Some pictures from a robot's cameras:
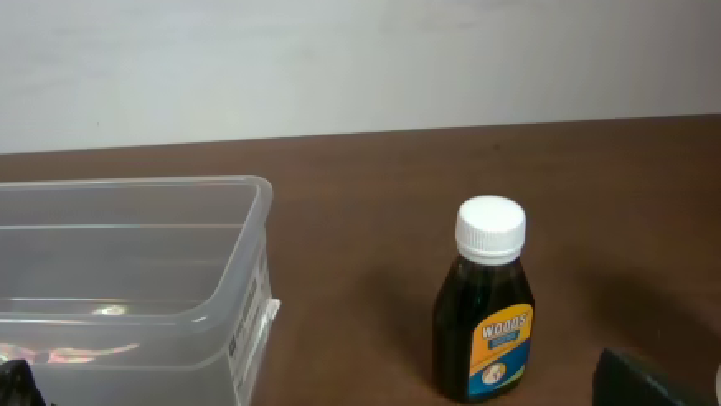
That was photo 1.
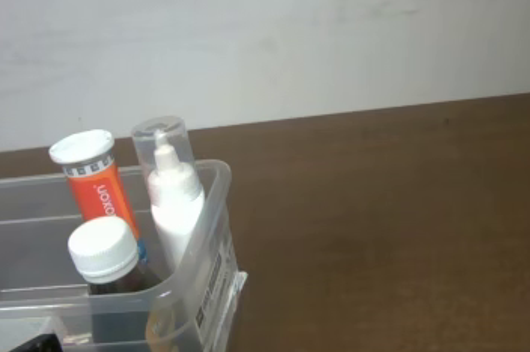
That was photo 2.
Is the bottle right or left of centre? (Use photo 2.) left
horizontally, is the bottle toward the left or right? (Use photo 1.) right
